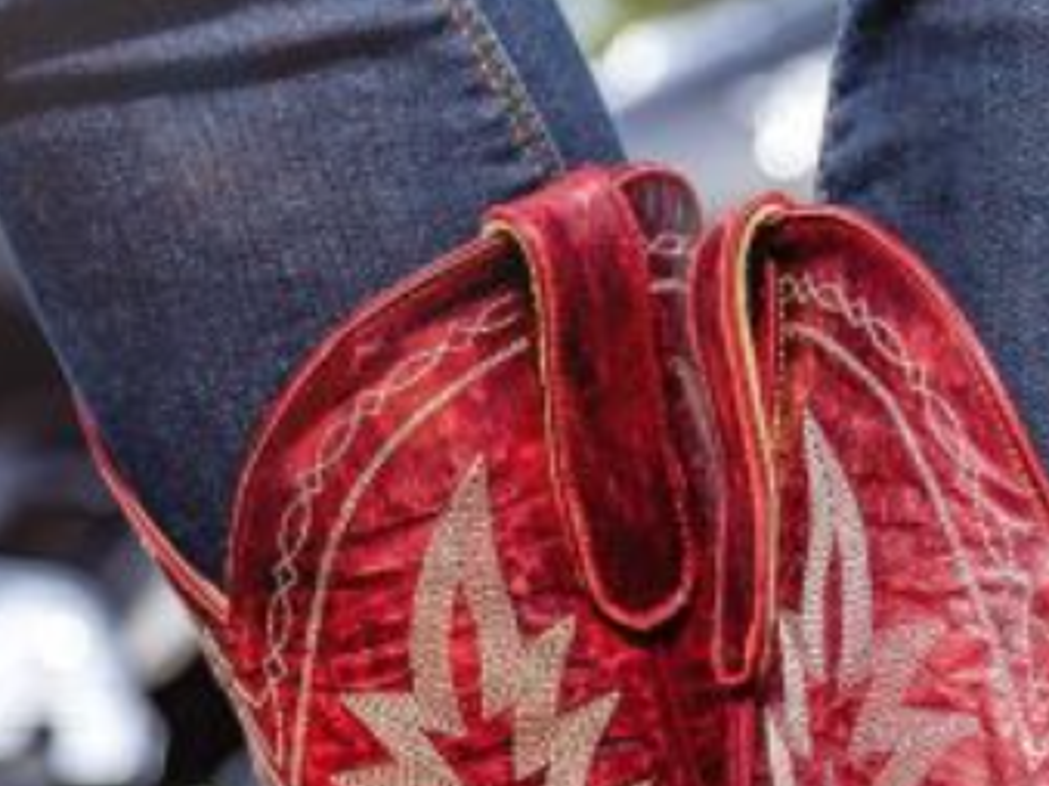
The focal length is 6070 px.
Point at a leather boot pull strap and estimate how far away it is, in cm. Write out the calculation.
Location: (744, 434)
Opposite edges: (738, 211), (750, 682)
Size in pixels = sqrt((750 - 738)**2 + (682 - 211)**2) = 471 px
True size ~ 9.0 cm
Distance = focal length * true size / size in pixels = 6070 * 9.0 / 471 = 116.0 cm
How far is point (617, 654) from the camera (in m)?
1.19
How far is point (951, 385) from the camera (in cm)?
113.6
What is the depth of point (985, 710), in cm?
113.7
